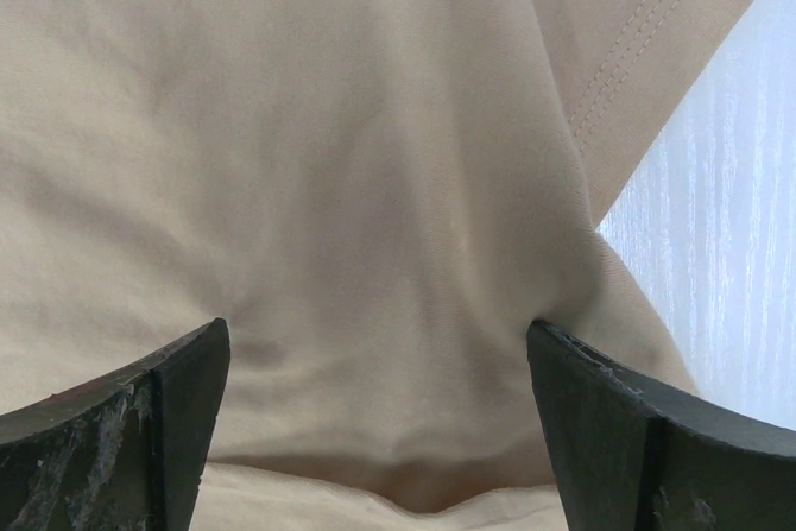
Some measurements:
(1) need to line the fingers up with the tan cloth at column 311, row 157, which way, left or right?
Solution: Left
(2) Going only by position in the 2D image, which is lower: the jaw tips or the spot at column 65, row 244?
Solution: The jaw tips
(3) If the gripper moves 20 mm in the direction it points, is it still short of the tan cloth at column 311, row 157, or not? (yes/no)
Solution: Yes
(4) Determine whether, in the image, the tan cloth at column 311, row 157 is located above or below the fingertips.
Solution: Above
